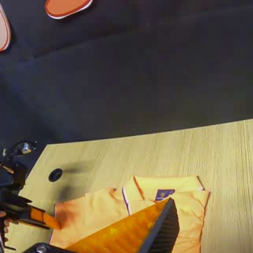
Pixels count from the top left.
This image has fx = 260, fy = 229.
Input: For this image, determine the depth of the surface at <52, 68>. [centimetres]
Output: 56.5 cm
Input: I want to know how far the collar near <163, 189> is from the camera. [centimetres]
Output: 48.1 cm
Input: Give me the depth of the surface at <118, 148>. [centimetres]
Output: 67.7 cm
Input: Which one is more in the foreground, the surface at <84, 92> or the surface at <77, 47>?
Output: the surface at <77, 47>
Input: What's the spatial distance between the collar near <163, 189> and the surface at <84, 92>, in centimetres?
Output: 30.5 cm
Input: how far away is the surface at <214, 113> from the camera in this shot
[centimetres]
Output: 53.2 cm
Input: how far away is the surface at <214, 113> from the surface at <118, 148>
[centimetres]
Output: 27.7 cm
